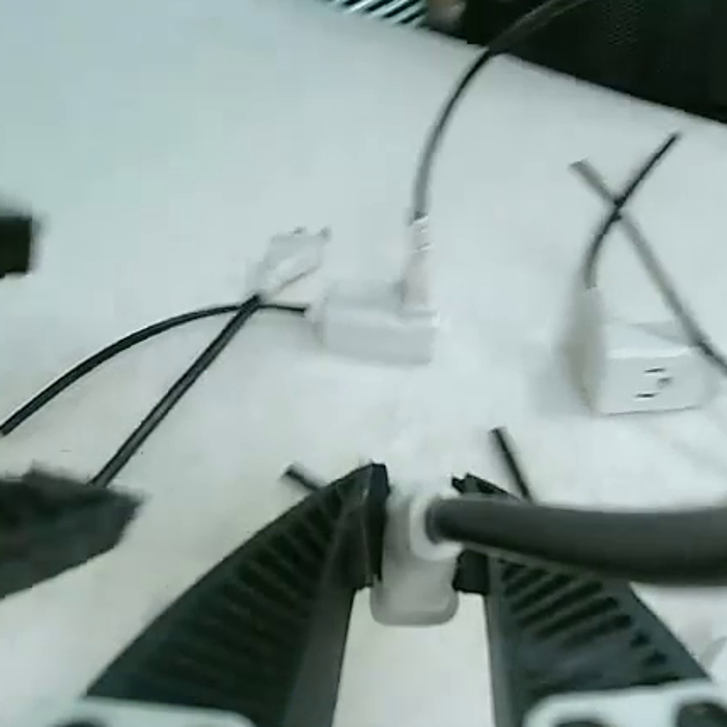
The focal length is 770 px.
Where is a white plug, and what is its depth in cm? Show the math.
Pixel: (294, 252)
Endpoints: (253, 277), (328, 235)
Size in the image = √((328 − 253)² + (277 − 235)²) = 86 px
Physical size ≈ 4.1 cm
Depth = focal length × physical size / size in the image = 770 × 4.1 / 86 = 36.7 cm
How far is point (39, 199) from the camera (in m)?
0.38
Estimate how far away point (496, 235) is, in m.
0.36
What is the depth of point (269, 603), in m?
0.10
